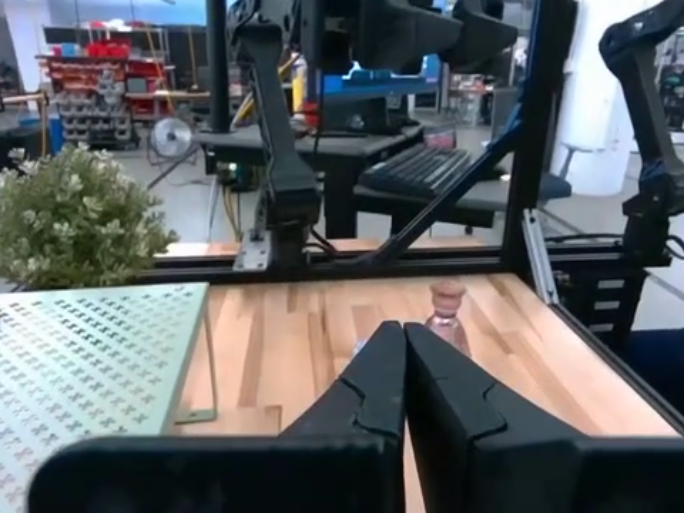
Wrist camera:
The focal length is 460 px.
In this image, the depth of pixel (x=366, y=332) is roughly 582 mm.
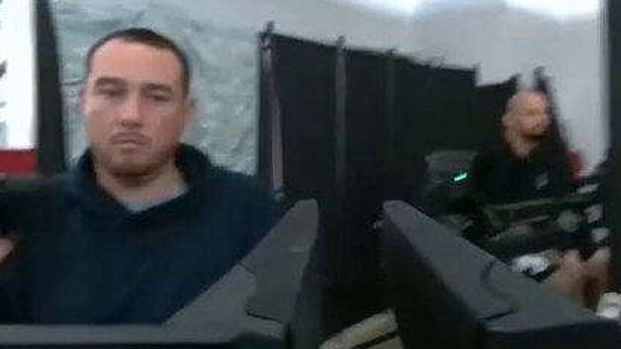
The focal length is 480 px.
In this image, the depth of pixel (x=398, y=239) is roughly 91 mm.
